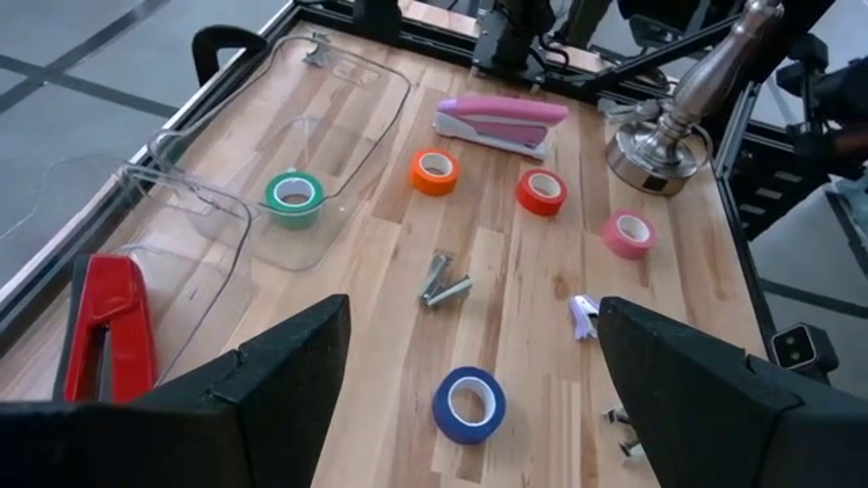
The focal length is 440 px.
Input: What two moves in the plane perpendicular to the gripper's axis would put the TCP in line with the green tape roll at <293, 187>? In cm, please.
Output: left: 17.0; down: 4.8
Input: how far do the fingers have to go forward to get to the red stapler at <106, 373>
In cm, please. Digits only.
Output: 17.2
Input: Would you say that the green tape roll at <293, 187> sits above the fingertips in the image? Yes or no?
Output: yes
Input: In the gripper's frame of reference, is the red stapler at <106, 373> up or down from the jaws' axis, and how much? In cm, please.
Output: down: 14.1
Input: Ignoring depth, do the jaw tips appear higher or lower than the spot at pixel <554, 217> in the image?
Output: lower
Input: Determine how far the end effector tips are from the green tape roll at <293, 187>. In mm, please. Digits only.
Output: 421
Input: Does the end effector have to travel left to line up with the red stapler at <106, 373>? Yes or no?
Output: yes
